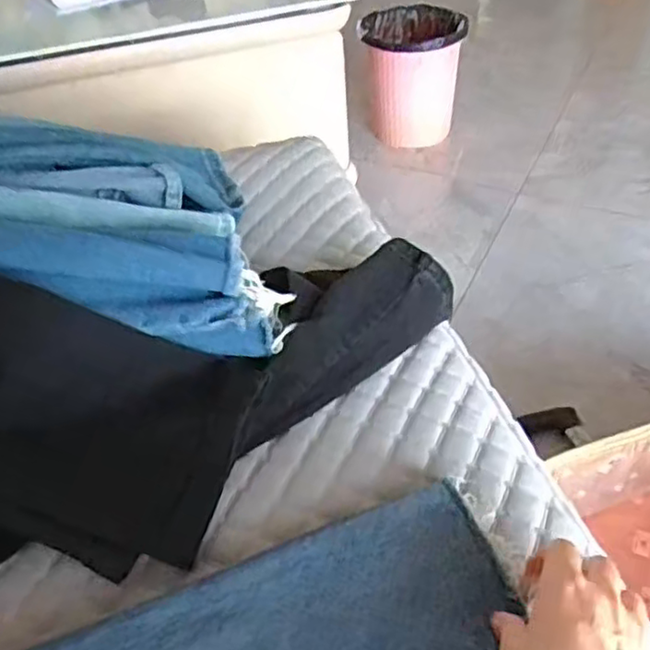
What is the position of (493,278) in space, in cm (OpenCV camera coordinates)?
(33.4, -9.1, 133.9)

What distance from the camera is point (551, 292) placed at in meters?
1.294

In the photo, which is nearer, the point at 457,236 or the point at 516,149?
the point at 457,236

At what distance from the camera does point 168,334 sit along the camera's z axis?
54.7 cm

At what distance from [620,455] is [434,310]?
1.248 ft

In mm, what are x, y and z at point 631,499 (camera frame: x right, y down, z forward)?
(416, 237, 919)

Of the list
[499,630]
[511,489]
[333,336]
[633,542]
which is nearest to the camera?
[499,630]

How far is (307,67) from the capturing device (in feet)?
3.970

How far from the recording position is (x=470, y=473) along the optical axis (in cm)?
52.7

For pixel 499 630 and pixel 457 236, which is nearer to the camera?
pixel 499 630

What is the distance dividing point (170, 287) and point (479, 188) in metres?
1.172

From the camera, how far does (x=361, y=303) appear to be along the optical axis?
61.8cm

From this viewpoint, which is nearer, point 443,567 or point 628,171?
point 443,567

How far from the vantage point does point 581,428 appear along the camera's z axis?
1.052 metres

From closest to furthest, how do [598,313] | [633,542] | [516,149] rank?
[633,542], [598,313], [516,149]

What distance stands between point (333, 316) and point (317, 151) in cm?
38.6

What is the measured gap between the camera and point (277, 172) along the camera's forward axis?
862 mm

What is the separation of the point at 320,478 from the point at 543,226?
1.083m

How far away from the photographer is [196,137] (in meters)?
1.191

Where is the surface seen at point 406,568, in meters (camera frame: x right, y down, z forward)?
(0.055, 0.165, 0.459)

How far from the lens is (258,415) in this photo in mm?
555

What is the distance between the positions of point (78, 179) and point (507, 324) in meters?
0.864

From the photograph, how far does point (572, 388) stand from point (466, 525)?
2.280 ft
